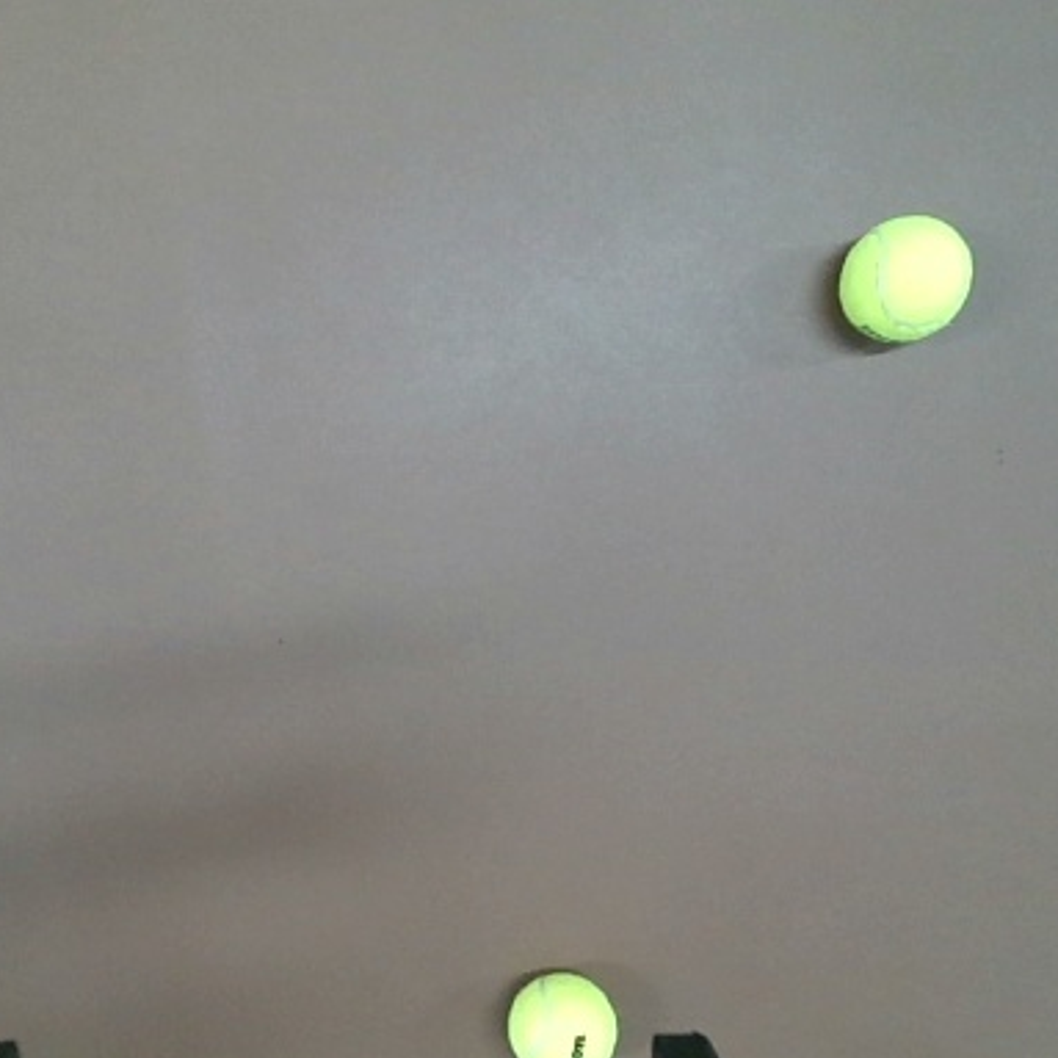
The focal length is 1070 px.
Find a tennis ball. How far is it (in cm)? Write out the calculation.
Location: (910, 266)
Opposite edges: (906, 216), (906, 341)
Apparent size = 341 - 216 = 125 px
Physical size ≈ 6.4 cm
Depth = focal length * physical size / apparent size = 1070 * 6.4 / 125 = 54.8 cm
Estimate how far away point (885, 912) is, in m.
0.69
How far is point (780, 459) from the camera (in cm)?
63.3
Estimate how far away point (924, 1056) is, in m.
0.71
